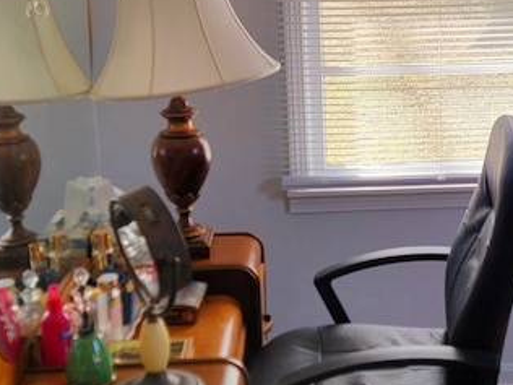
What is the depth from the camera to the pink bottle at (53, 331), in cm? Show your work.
Opposite edges: (55, 283), (55, 369)
True size across the line of sight ≈ 15.4 cm
Size in pixels = 369 − 283 = 86 px
Focal length ≈ 820 px
Depth = focal length × true size / size in pixels = 820 × 15.4 / 86 = 146.8 cm
